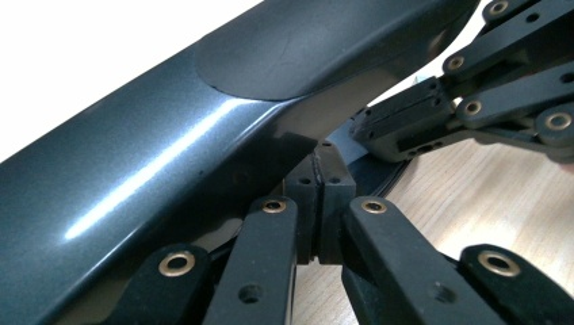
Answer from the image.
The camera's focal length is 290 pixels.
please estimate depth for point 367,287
6.4 cm
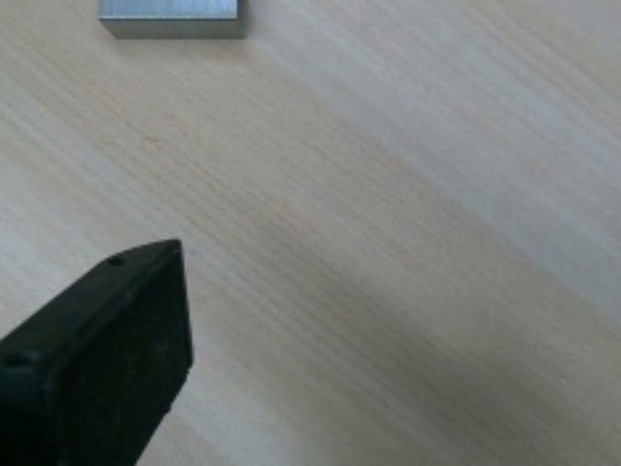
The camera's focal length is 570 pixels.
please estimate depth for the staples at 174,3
14.3 cm
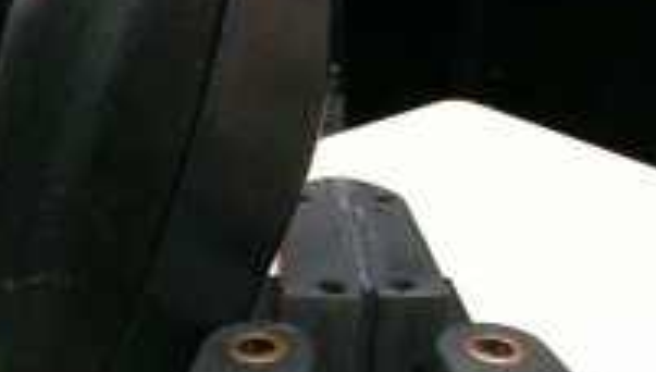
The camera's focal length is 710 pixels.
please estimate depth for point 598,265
42.8 cm
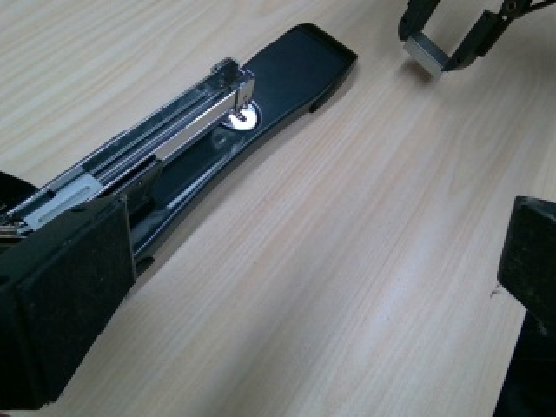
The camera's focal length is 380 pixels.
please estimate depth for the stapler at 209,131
18.3 cm
